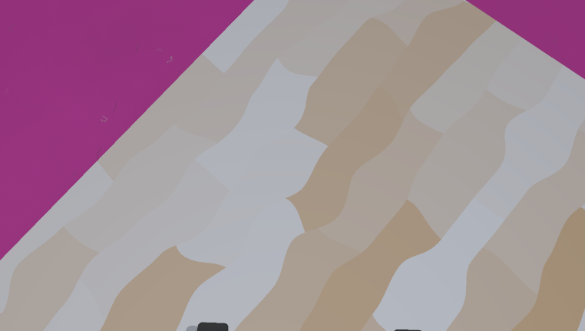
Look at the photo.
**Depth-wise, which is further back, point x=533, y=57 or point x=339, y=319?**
Point x=533, y=57.

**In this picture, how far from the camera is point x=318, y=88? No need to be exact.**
24 centimetres.

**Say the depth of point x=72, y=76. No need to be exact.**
24 centimetres.

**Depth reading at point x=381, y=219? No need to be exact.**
22 centimetres.

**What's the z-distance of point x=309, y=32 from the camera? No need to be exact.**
25 centimetres.

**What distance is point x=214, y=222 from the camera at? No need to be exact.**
22 centimetres.

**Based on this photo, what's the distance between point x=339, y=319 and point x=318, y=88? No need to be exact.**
10 centimetres.

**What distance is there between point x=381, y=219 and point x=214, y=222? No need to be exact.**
7 centimetres.

